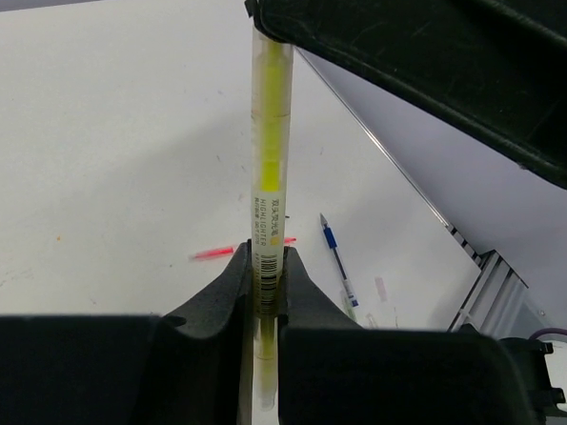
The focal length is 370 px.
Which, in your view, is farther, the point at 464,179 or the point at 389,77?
the point at 464,179

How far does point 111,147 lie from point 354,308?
36.8 cm

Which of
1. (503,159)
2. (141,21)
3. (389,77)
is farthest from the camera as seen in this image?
(503,159)

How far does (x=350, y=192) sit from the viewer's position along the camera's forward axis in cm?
59.1

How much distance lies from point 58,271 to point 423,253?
51.0cm

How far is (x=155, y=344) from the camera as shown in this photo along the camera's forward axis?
0.111ft

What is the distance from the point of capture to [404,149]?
28.06 inches

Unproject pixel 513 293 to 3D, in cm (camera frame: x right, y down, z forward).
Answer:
(41.3, 14.5, 66.2)

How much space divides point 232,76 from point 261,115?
0.53 m

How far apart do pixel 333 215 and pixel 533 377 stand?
0.998ft

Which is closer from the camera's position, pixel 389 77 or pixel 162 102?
pixel 389 77

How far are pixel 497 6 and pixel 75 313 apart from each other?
397 mm

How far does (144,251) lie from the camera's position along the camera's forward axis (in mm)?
411

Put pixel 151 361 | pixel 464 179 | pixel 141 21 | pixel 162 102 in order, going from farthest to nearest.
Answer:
pixel 464 179 → pixel 141 21 → pixel 162 102 → pixel 151 361

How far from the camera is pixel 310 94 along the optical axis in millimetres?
656

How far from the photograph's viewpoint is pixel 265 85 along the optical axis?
0.09 m

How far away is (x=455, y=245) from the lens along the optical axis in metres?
0.65

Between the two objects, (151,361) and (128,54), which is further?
(128,54)

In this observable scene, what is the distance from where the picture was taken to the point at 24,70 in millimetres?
440

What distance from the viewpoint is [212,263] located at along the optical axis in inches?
17.26

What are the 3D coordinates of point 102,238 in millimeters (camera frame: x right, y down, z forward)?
(-192, 28, 397)

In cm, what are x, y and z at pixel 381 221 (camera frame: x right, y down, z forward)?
(15.7, 1.4, 59.5)

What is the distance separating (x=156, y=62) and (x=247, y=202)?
24.7 cm
